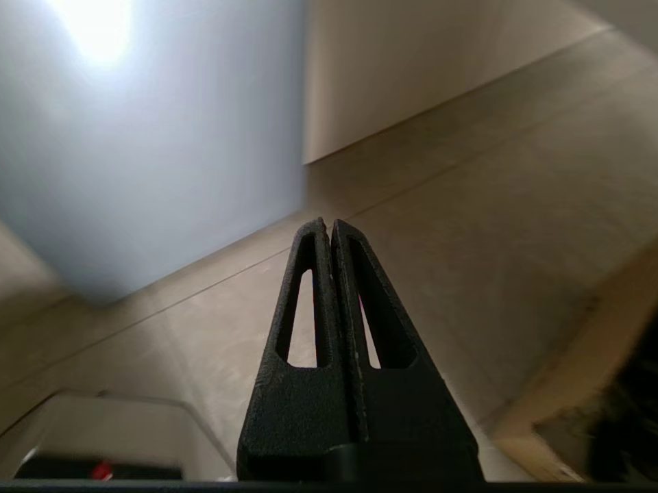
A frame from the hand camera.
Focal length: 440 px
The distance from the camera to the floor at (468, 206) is 129.2 centimetres.
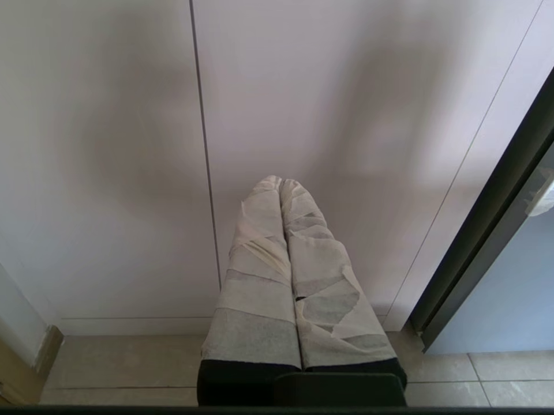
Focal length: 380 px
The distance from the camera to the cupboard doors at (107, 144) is 59.5 centimetres.
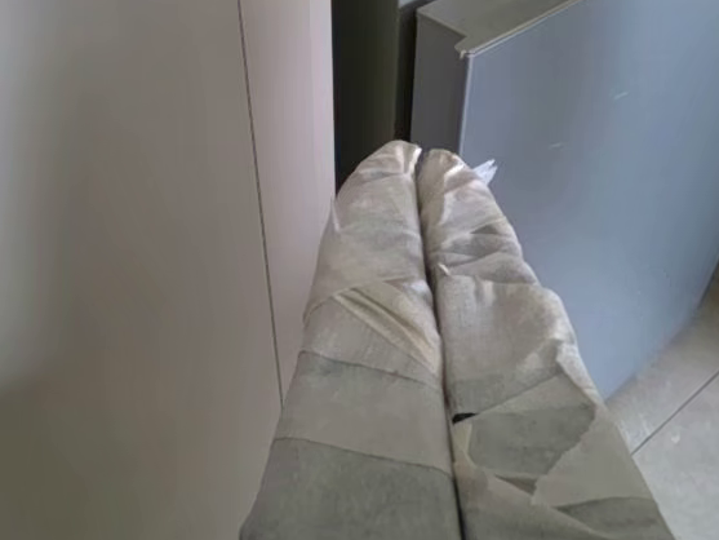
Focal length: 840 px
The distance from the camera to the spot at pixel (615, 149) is 71.9 centimetres.
